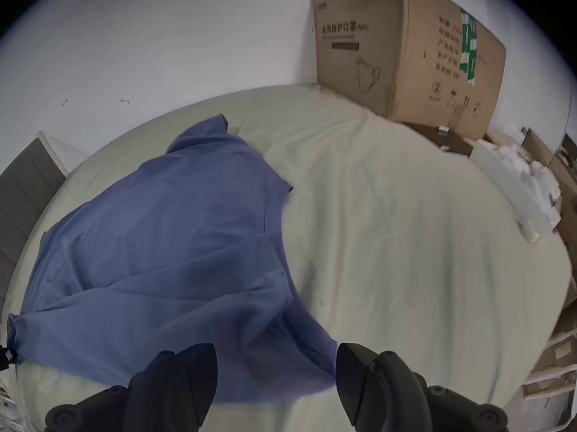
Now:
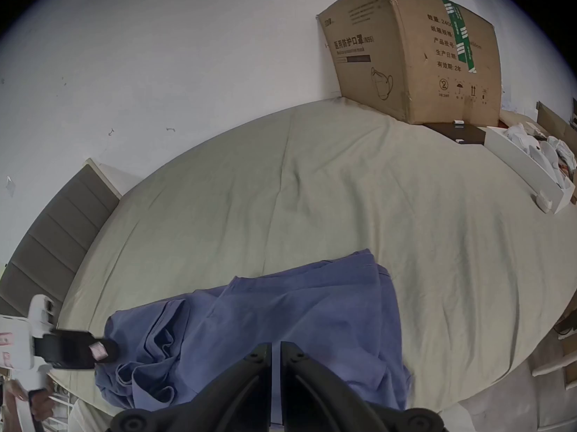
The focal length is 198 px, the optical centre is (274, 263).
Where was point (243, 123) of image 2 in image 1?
[204, 100]
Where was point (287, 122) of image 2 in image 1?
[250, 102]
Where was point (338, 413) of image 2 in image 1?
on the gripper
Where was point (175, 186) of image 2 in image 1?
[114, 166]
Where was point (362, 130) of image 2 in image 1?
[333, 119]
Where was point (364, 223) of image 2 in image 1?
[321, 240]
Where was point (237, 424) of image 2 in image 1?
on the gripper
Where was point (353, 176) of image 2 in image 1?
[315, 171]
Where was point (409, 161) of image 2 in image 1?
[387, 161]
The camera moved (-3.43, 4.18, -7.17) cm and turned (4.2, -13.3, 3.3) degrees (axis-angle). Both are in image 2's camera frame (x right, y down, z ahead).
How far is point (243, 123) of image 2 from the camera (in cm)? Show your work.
Same point in image 1: (204, 100)
Lens distortion: too large to triangulate
Depth ≈ 85.8 cm
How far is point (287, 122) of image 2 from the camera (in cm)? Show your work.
Same point in image 1: (250, 102)
Lens distortion: too large to triangulate
Depth ≈ 63.0 cm
